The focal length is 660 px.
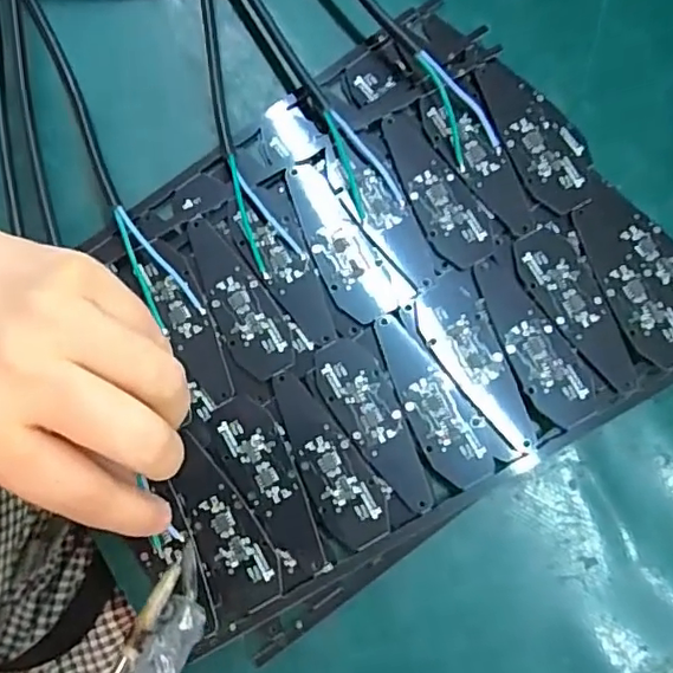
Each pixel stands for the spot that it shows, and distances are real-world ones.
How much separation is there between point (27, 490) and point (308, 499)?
0.10 m

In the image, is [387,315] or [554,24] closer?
[387,315]

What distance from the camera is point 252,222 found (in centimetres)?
25.5

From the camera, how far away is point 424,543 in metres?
0.24

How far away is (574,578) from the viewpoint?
25.1cm

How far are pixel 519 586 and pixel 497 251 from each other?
4.88 inches

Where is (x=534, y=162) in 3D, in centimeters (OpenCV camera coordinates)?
(7.6, -6.8, 26.5)

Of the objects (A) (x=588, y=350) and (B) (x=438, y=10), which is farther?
(B) (x=438, y=10)

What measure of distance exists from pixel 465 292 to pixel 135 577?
164 mm

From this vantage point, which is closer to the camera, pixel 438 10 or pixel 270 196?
pixel 270 196

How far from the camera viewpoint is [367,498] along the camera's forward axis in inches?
9.46

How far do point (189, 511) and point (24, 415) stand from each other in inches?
3.16

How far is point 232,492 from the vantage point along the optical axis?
238 millimetres

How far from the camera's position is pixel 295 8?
28.6cm

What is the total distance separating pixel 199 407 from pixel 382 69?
0.517 feet

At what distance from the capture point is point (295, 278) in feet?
0.83

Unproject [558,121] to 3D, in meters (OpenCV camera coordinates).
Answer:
(0.087, -0.086, 0.271)

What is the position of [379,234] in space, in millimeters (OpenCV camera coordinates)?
(16, -39, 258)

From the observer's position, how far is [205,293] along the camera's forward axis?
25.0cm

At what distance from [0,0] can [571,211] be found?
0.26 meters

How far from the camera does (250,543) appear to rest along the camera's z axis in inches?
9.27
